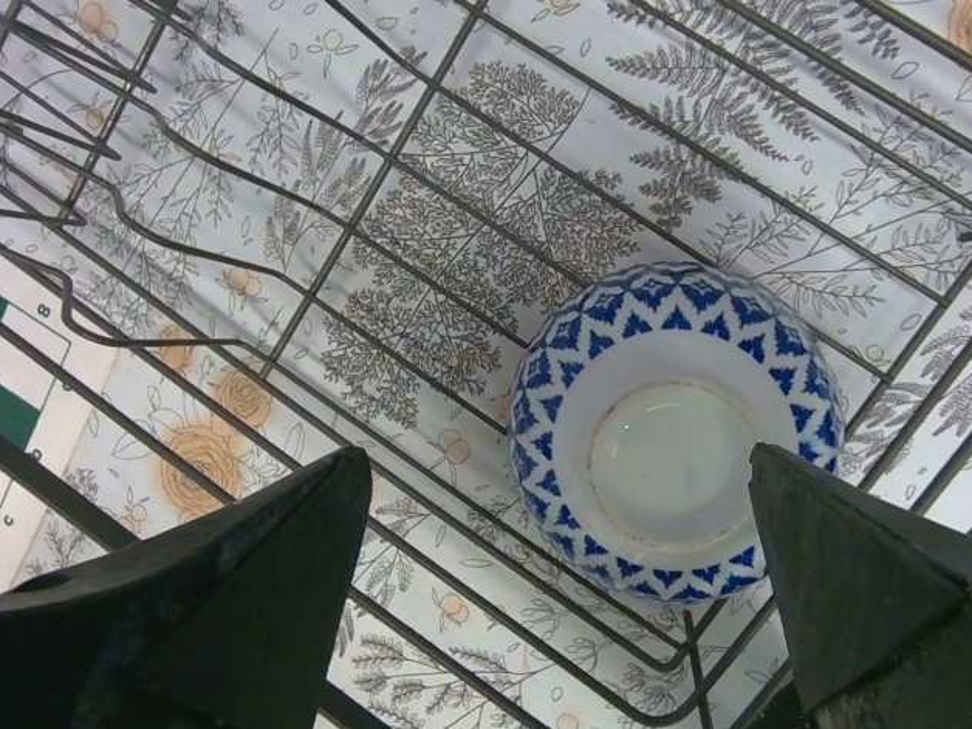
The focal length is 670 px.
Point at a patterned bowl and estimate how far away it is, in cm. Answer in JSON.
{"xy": [672, 372], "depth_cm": 18.2}
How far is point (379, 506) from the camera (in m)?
0.283
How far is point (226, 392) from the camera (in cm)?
29.1
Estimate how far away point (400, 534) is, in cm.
28.3
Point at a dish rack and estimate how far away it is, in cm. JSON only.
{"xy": [124, 88], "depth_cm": 28.7}
